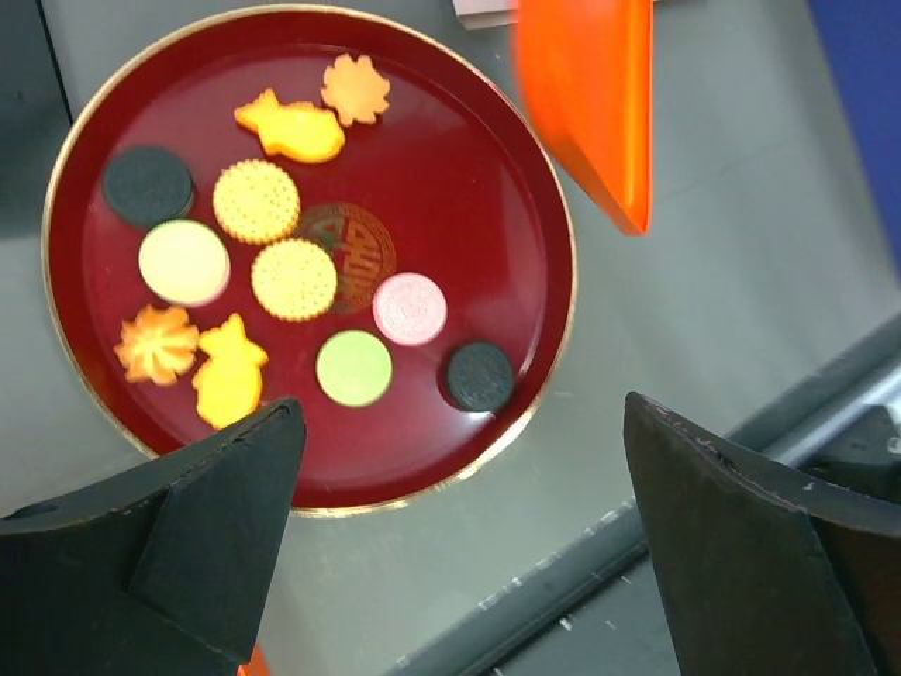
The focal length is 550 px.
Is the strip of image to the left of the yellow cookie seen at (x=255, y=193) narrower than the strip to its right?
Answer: yes
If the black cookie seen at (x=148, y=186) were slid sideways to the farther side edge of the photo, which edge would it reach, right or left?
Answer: right
